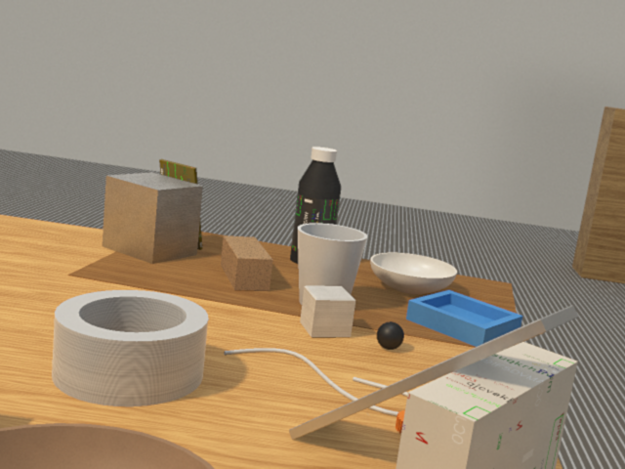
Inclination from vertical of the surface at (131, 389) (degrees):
0
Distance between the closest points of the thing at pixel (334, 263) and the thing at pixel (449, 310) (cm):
5.9
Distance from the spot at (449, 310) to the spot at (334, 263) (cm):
14.0
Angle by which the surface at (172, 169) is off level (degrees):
78
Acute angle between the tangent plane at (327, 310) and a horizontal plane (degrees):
90
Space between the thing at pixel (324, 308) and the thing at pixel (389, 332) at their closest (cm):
2.5
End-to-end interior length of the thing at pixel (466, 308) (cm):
7.5
